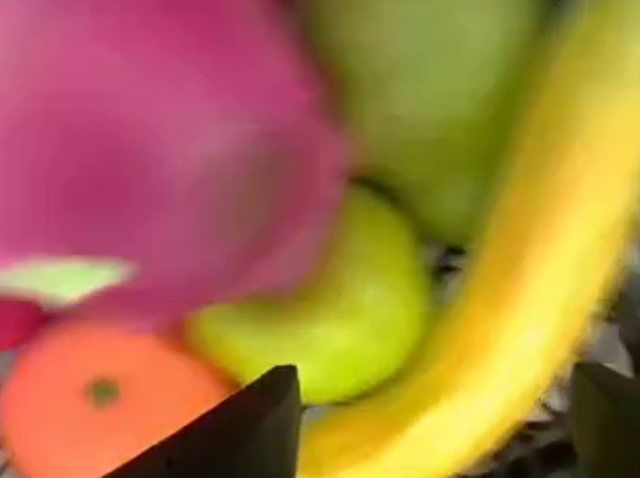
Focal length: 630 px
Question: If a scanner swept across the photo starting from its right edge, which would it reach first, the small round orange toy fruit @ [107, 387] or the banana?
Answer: the banana

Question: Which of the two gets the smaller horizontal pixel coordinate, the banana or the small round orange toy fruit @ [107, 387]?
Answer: the small round orange toy fruit

